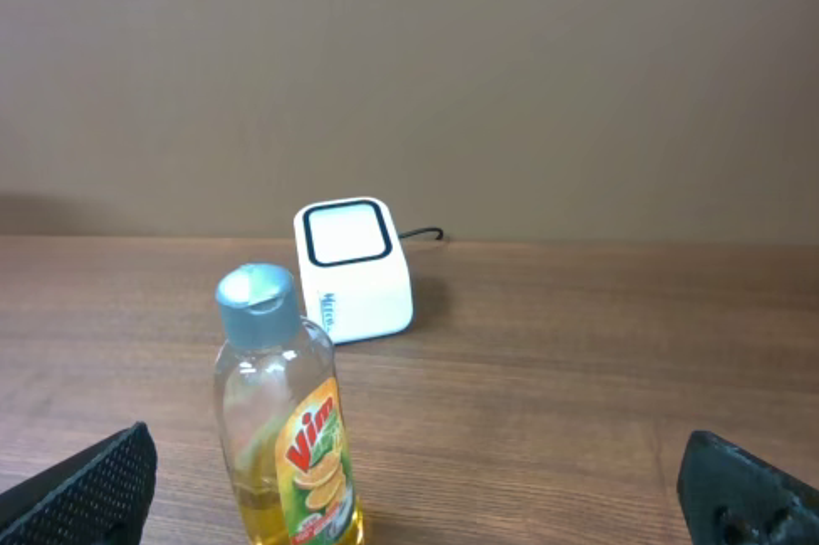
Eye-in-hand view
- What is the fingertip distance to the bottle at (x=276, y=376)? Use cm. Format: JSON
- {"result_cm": 14.7}
